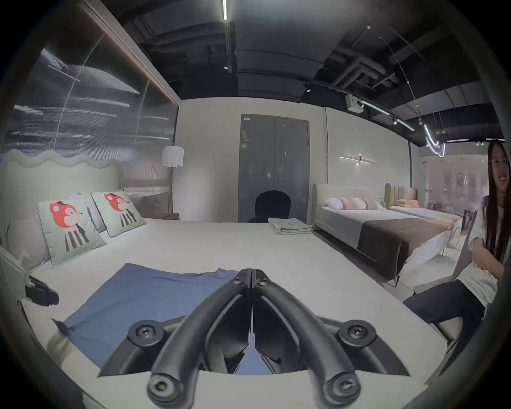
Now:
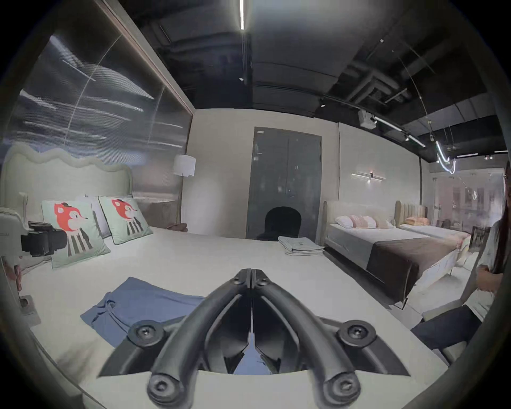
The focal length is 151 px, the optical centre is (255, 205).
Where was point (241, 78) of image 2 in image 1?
[226, 67]
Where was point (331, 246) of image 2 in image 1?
[322, 228]
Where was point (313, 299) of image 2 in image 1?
[302, 272]
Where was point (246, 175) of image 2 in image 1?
[234, 163]
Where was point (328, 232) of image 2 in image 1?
[318, 214]
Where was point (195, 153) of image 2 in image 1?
[183, 143]
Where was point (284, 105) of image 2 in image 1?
[270, 92]
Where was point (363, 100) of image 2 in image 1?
[350, 85]
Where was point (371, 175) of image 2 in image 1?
[360, 158]
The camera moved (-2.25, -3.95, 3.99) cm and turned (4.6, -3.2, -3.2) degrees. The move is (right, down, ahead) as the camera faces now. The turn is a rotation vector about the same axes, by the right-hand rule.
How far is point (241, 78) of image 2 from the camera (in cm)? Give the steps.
Match in image 1: (226, 67)
Lens distortion: too large to triangulate
Depth by eye ≈ 164.0 cm
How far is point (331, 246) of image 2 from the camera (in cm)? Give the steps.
Match in image 1: (322, 228)
Lens distortion: too large to triangulate
Depth by eye ≈ 246.0 cm
